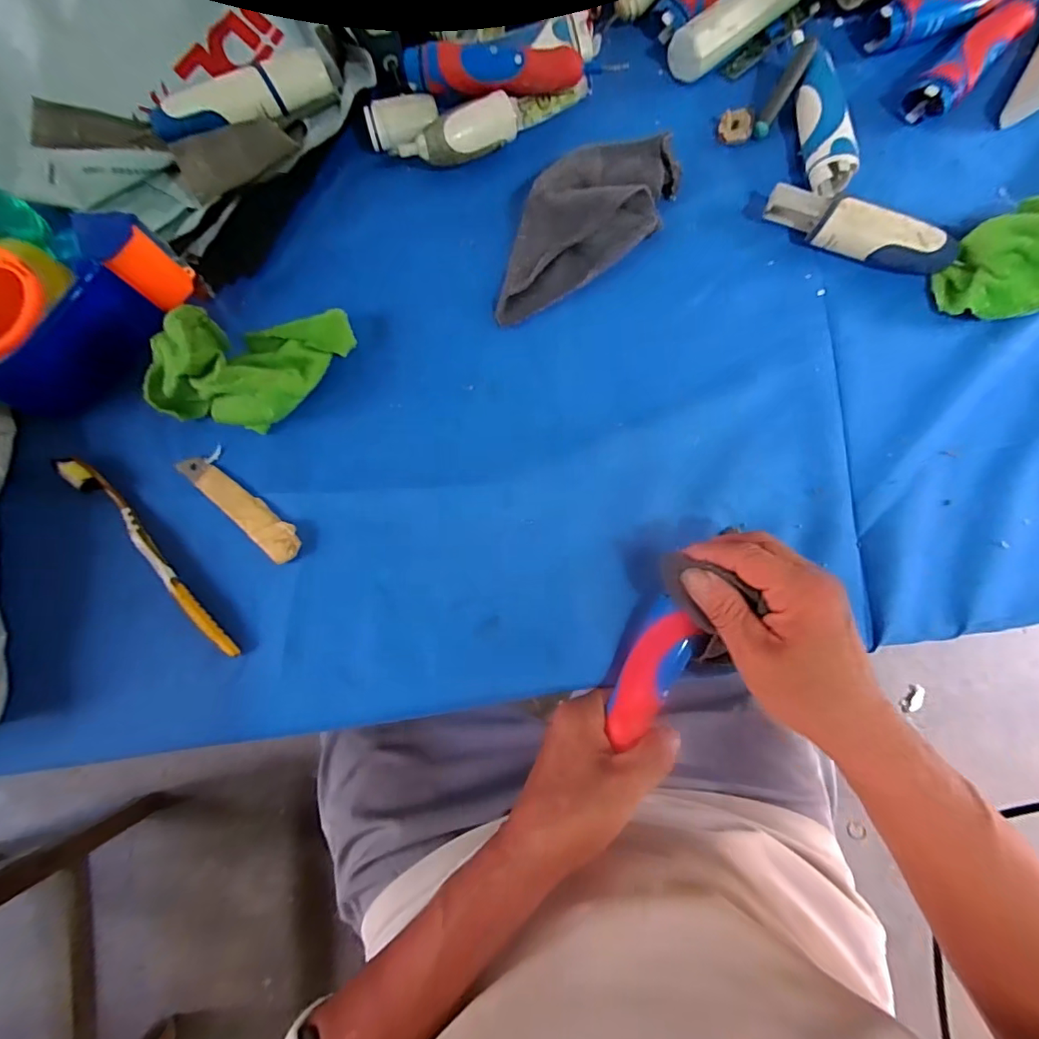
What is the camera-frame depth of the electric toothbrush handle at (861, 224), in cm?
35.9
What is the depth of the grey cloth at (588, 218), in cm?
36.8
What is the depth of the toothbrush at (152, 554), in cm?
34.1
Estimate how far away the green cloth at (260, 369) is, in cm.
34.5
